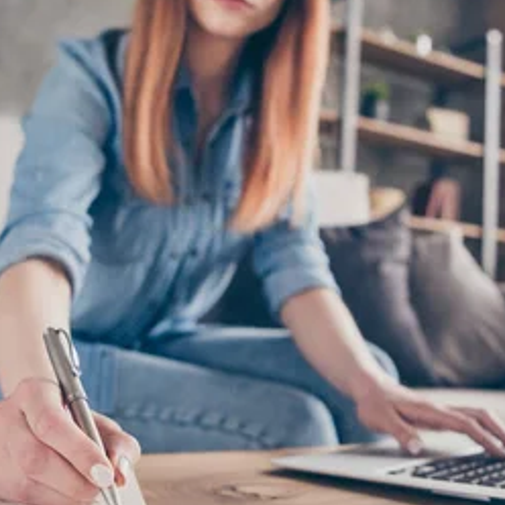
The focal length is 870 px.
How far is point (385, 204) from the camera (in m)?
3.361
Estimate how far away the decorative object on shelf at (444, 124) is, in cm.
368.0
